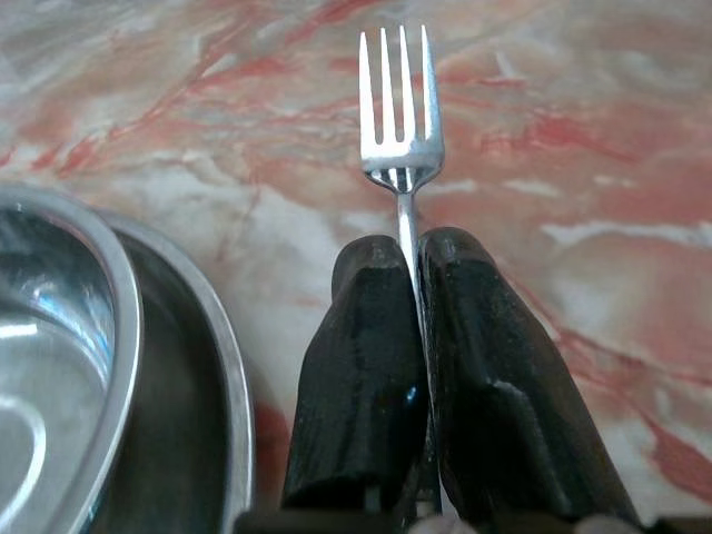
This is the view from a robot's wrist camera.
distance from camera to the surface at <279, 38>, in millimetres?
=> That's 298 millimetres.
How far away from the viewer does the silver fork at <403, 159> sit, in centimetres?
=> Looks like 12.2 centimetres.
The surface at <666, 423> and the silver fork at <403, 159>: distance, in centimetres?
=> About 10.8 centimetres apart.
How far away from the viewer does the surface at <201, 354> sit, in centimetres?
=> 12.5 centimetres or so.
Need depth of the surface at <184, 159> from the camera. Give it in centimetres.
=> I'd say 22.4 centimetres.
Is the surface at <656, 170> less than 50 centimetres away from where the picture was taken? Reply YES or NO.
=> YES
